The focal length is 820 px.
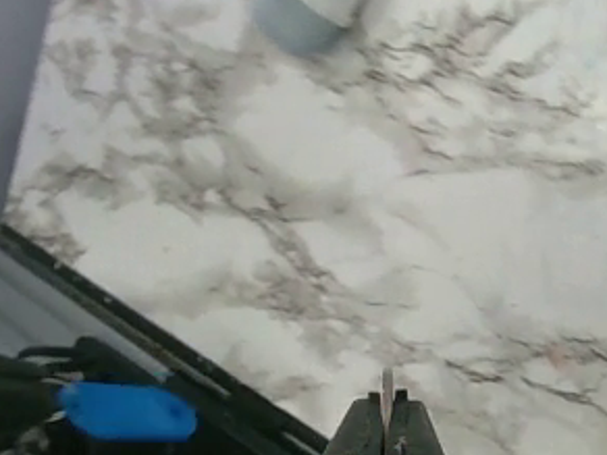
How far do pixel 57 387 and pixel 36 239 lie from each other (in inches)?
16.62

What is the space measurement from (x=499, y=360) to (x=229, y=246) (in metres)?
0.19

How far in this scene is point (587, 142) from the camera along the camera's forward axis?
0.34 meters

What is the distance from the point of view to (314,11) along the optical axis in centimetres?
40.6

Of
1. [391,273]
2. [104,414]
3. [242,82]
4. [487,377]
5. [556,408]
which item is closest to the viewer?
[104,414]

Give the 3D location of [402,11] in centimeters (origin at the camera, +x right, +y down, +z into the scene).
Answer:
(5.0, -10.7, 41.6)

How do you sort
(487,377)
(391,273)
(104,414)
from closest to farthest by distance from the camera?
1. (104,414)
2. (487,377)
3. (391,273)

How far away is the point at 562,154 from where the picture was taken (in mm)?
345

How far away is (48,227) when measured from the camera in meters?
0.63

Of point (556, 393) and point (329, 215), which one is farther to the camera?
point (329, 215)

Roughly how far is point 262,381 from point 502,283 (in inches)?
6.37

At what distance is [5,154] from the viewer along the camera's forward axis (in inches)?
27.84

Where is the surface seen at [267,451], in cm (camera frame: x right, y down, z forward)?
(-2.0, 12.3, 44.7)

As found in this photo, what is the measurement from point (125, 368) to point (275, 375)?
12.8 cm

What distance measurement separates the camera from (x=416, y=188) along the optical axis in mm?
397

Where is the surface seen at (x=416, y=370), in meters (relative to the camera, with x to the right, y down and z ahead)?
(0.054, 0.069, 0.385)

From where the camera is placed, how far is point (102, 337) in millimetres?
568

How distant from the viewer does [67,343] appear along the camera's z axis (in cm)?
59.7

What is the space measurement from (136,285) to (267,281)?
0.396 feet

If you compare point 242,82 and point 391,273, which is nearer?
point 391,273

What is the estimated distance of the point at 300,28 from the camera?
0.41 m

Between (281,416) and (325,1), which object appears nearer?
(325,1)

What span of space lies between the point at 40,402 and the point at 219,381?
26.0 cm
